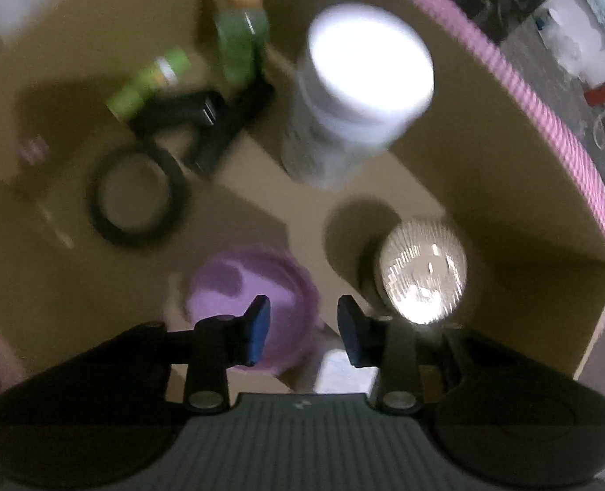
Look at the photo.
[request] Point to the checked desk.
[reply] I don't see the checked desk anywhere in the frame.
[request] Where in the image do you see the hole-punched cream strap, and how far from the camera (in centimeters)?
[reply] This photo doesn't show any hole-punched cream strap.
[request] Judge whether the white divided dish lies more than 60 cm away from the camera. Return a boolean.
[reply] I don't see a white divided dish.
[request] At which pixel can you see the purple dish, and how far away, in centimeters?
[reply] 228,293, 23.4 cm
